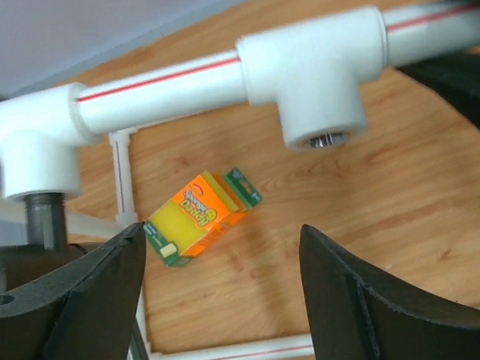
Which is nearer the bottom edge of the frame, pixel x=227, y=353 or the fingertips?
pixel x=227, y=353

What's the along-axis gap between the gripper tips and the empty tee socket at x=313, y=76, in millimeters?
roughly 57 millimeters

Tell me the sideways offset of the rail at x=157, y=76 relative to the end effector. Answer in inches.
left by 1.3 inches

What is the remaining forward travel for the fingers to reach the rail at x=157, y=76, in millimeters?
roughly 73 millimeters

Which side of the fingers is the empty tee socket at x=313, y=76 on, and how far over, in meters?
right by 0.040 meters

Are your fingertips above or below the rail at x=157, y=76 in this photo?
below

